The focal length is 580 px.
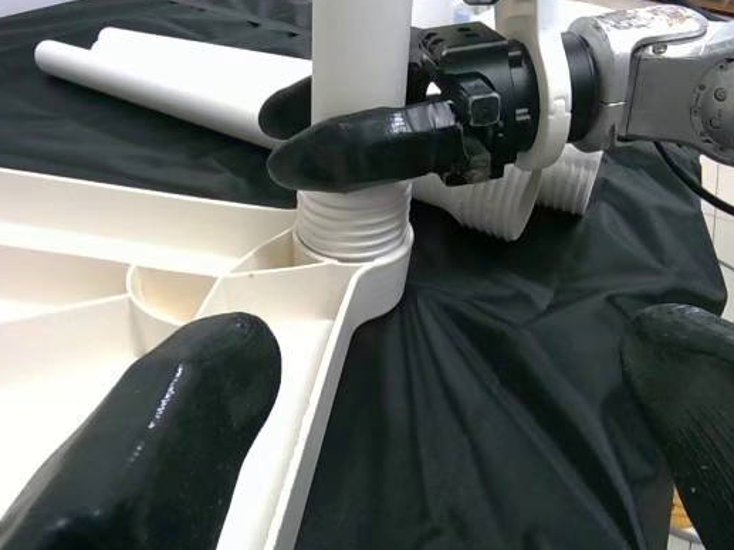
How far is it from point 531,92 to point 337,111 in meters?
0.076

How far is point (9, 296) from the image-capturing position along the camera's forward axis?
0.881ft

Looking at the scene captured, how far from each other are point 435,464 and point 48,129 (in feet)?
1.200

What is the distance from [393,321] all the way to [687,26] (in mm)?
176

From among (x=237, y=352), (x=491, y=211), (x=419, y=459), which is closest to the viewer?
(x=237, y=352)

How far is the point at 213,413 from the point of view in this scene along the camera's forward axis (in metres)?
0.076

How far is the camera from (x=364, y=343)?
0.258 meters

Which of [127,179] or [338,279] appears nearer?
[338,279]

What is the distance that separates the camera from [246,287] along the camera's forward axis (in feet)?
0.766

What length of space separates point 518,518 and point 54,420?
169 mm

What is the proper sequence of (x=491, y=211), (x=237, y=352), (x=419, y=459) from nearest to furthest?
(x=237, y=352), (x=419, y=459), (x=491, y=211)

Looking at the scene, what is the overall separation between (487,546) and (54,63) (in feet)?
1.541

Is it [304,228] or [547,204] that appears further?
[547,204]

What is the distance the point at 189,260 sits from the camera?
0.948ft

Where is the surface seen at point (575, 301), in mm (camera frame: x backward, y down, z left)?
(-293, 14, -108)

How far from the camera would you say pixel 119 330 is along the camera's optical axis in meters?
0.230

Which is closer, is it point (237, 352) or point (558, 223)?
point (237, 352)

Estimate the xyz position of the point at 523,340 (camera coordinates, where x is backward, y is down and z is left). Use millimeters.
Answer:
(-264, 31, -73)

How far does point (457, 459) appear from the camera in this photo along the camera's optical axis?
0.682 feet

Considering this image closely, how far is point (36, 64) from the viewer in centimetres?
51.2

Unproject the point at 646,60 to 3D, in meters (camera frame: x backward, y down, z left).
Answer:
(-0.228, -0.086, -0.113)

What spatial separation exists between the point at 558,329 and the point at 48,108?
39.8 cm

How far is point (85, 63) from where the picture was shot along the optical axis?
44.2cm
